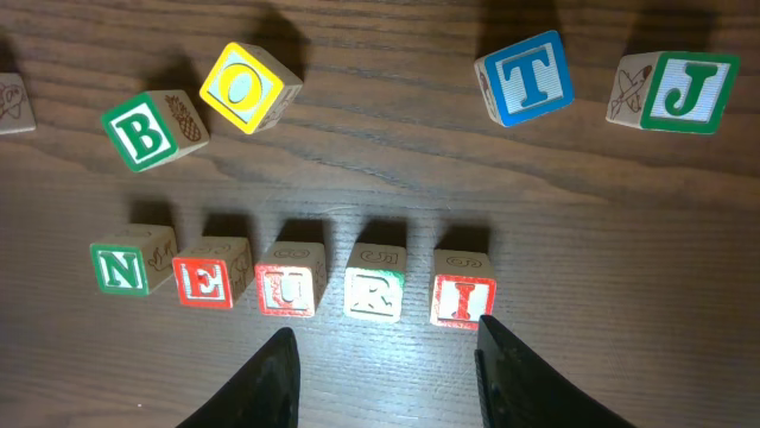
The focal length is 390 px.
Suppose this picture is shown in an ordinary, unmirrored preview. Does the blue-faced block located at (524, 75) appear on the left or right side of the cube located at (252, 88)?
Answer: right
To swap the places of the blue-faced block located at (524, 75) and the cube located at (252, 88), which way in the image must the cube located at (252, 88) move, left or right?
Answer: right
